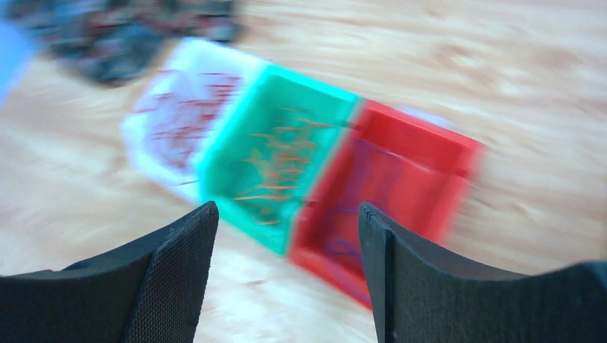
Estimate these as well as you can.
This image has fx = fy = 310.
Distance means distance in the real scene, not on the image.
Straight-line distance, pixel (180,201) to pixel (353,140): 25 centimeters.
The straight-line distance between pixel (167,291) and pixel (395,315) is 7 centimeters.
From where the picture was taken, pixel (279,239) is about 31 centimeters away.
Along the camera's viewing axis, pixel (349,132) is 30 centimeters out.
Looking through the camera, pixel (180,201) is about 41 centimeters away.
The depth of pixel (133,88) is 50 centimeters.
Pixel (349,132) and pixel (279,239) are 13 centimeters apart.
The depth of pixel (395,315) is 9 centimeters.
